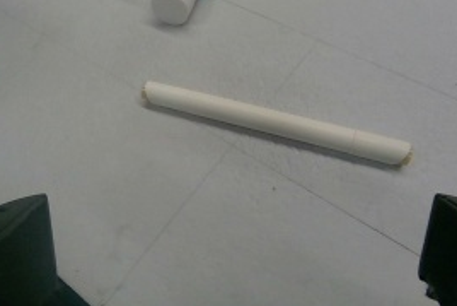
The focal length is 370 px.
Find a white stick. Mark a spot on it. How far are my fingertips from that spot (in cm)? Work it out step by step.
Where the fingertips would meet: at (231, 205), depth ~ 11.2 cm
White stick: at (367, 146), depth ~ 18.7 cm
Ahead = object depth - fingertip depth = 18.7 - 11.2 = 7.5 cm
Right of the fingertips ~ 7.5 cm
Down from the fingertips ~ -2.6 cm
Straight-line distance = sqrt(ahead**2 + right**2 + down**2) = sqrt(7.5**2 + 7.5**2 + (-2.6)**2) = 10.9 cm
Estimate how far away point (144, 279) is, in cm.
18.0
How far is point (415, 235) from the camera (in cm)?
17.5
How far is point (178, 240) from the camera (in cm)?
18.7
